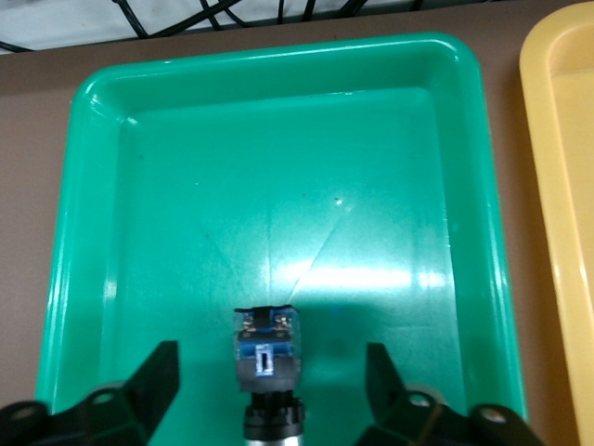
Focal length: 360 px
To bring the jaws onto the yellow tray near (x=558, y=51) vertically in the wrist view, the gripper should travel fifteen centimetres up.
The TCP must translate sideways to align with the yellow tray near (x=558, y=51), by sixteen centimetres right.
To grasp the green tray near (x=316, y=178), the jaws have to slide right.
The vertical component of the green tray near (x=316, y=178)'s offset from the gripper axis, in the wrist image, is eight centimetres up.
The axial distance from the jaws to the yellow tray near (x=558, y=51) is six centimetres.
